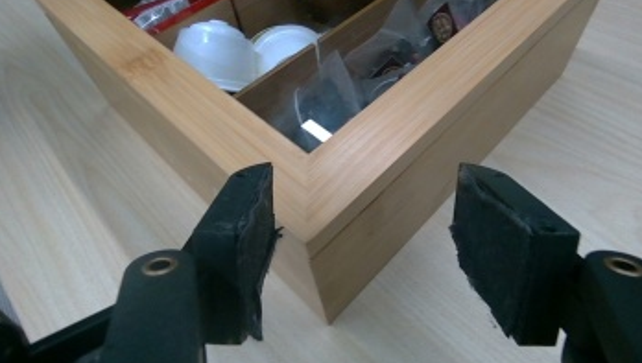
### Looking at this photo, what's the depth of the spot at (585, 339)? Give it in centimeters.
6.5 centimeters.

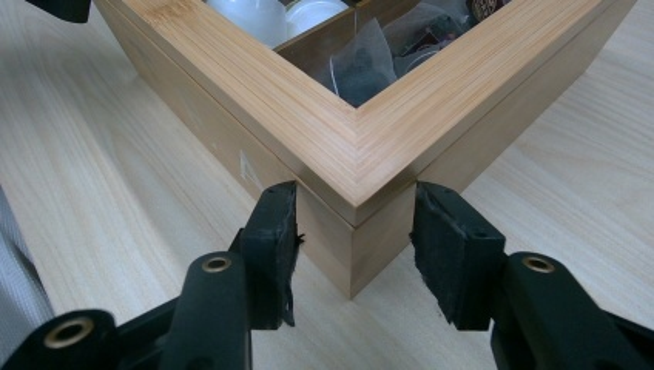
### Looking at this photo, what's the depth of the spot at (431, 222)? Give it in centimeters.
8.4 centimeters.

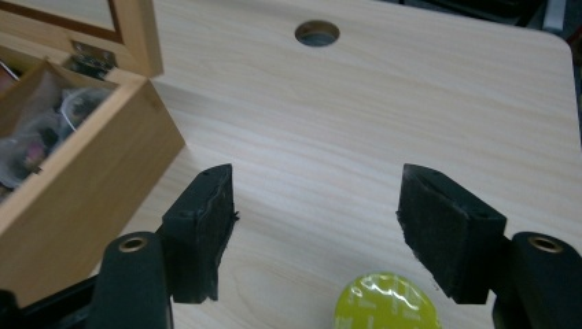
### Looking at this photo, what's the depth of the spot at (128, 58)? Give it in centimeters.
19.2 centimeters.

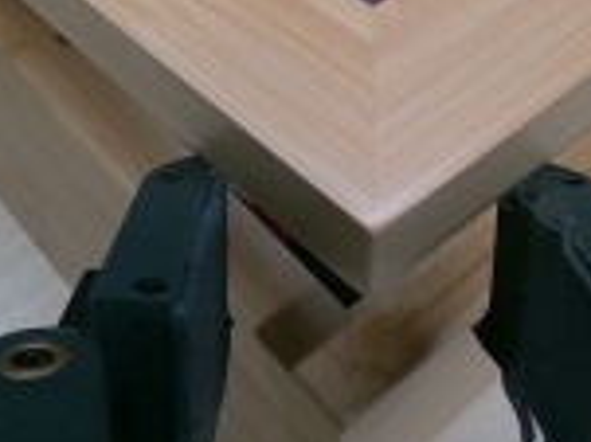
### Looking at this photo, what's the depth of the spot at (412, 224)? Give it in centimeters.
8.3 centimeters.

